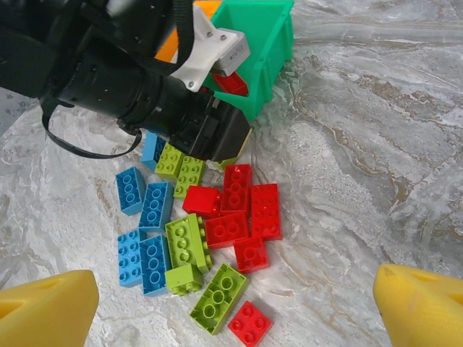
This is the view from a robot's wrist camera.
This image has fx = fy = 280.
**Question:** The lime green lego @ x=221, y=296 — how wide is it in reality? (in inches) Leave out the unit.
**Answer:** 1.4

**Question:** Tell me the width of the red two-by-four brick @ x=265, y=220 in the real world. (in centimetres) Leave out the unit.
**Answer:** 3.2

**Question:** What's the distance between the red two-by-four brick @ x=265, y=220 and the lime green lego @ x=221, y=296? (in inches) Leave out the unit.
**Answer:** 3.7

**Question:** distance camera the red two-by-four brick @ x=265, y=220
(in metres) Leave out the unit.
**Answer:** 0.318

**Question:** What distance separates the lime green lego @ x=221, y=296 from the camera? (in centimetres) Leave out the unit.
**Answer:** 29.8

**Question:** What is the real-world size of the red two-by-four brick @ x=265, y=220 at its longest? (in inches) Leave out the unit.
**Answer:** 2.6

